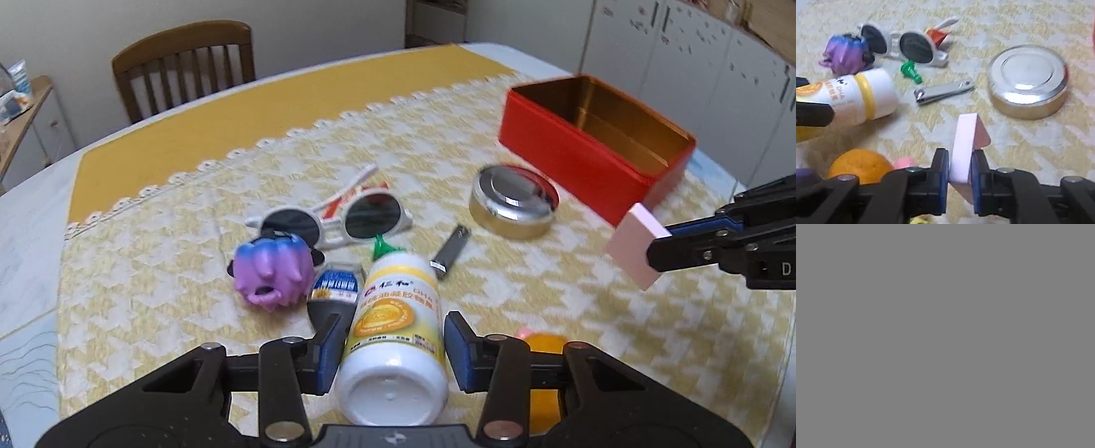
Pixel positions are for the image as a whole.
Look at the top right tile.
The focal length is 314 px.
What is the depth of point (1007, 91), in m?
0.264
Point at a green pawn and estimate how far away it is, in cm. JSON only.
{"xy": [910, 70], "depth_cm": 32.4}
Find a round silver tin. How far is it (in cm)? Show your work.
Location: (1027, 80)
Opposite edges: (989, 82), (1068, 82)
Size in the image = 1068 - 989 = 79 px
Actual size: about 7.0 cm
Distance = focal length * actual size / size in the image = 314 * 7.0 / 79 = 27.8 cm
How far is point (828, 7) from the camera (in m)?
0.493
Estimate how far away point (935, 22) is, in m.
0.399
